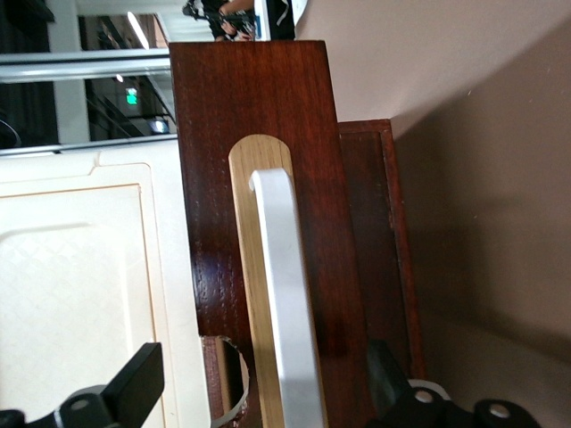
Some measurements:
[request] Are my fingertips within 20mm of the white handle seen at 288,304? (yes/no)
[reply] No.
